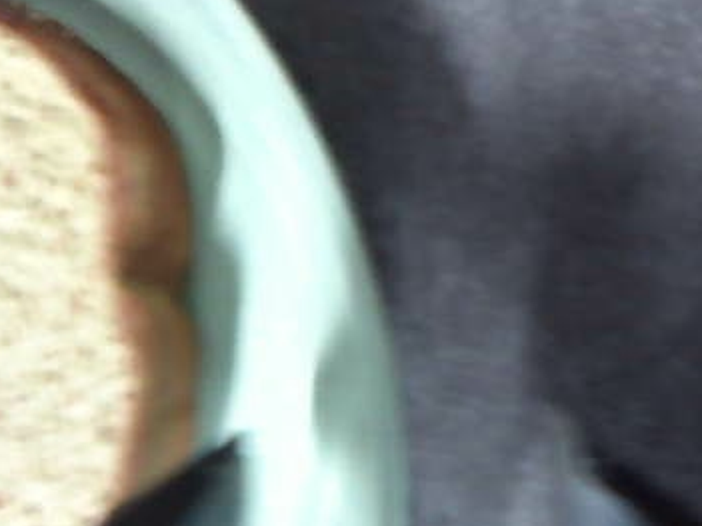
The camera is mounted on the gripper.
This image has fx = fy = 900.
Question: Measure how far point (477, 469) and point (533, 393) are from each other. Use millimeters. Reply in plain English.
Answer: That's roughly 16 millimetres.

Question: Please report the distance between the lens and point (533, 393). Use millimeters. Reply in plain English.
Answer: Approximately 133 millimetres.

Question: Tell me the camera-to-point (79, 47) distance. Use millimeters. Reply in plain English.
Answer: The camera is 144 millimetres from point (79, 47).

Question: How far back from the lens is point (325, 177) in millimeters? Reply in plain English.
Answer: It's roughly 131 millimetres from the lens.

